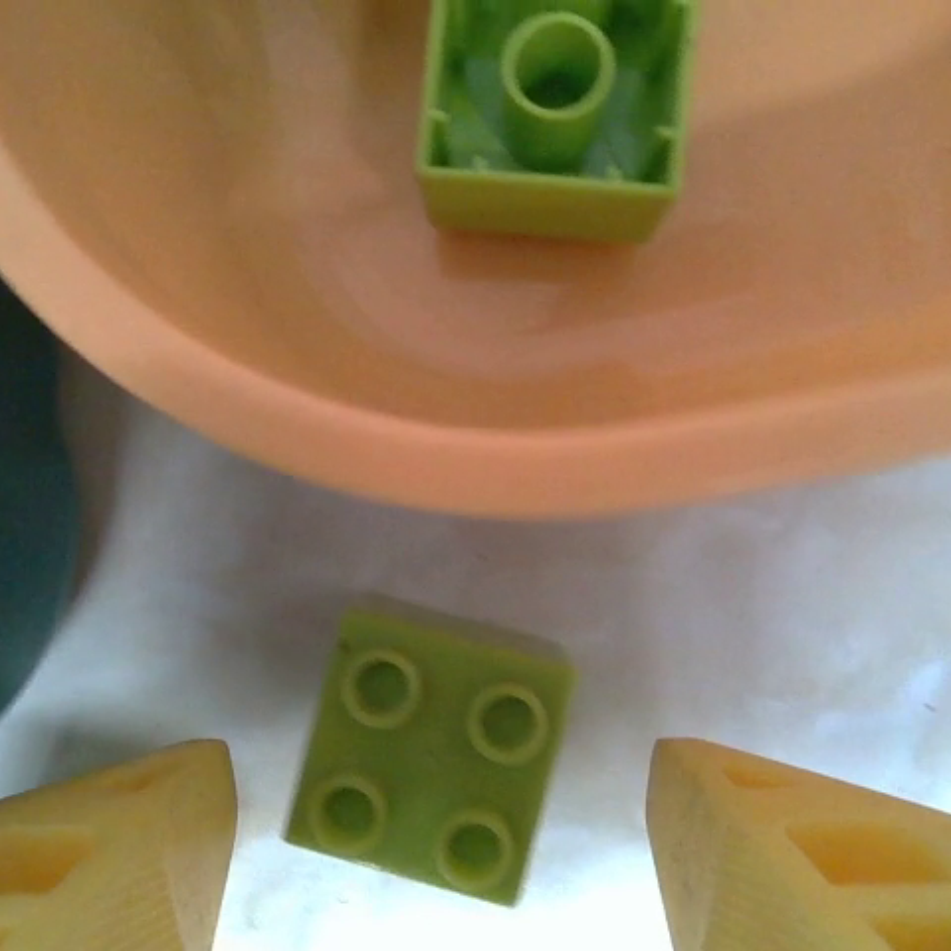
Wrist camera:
what is distance of the loose green lego to the camera
No need to be exact. Spell it out.
ten centimetres
How far ahead of the fingertips is the green brick, measured along the gripper's pointing direction? No need to be exact. Spell it out.
four centimetres
For alignment with the green brick, how should the TCP move sideways and vertically in the tool frame? No need to be exact. Spell it out.
one centimetre to the right, seven centimetres up
